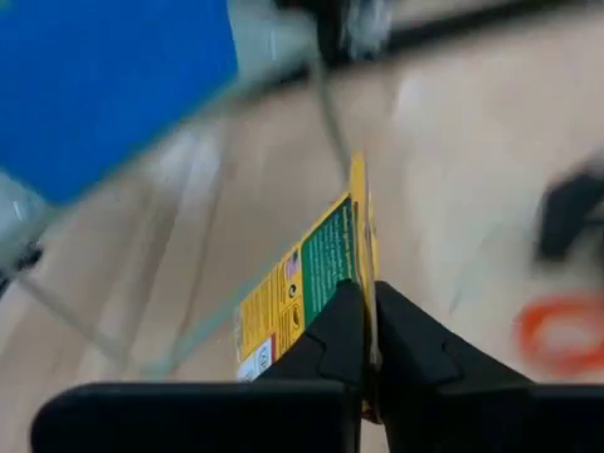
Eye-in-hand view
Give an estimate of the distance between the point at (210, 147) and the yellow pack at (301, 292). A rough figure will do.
Straight line: 40 centimeters.
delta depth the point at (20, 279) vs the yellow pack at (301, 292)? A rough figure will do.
Looks like 30 centimeters.
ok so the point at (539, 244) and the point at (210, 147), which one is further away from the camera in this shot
The point at (210, 147) is more distant.
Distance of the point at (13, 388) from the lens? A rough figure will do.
I'd say 34 centimeters.
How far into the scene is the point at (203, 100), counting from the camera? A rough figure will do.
23 centimeters from the camera.
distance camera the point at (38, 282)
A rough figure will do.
About 43 centimeters from the camera.
